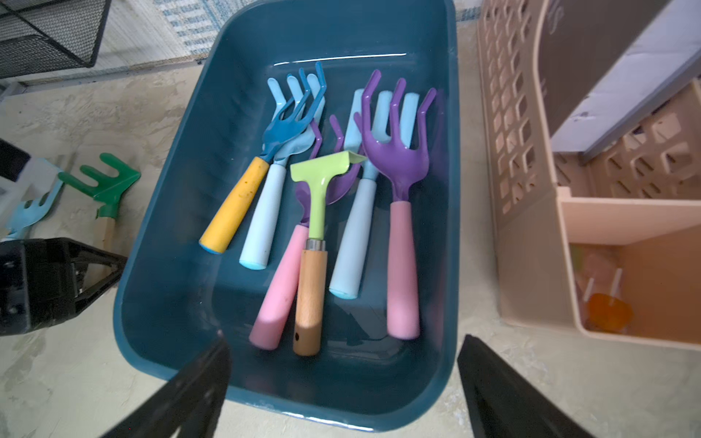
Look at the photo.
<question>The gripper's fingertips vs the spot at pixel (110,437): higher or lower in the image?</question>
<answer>The gripper's fingertips are higher in the image.</answer>
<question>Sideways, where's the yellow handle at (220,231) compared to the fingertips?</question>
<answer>Maybe 129 mm left.</answer>
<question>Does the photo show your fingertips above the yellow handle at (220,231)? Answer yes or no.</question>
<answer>No.</answer>
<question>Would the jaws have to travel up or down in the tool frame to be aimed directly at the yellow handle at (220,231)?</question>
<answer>Shift down.</answer>
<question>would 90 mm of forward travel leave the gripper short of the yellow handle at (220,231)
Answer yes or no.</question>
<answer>Yes.</answer>
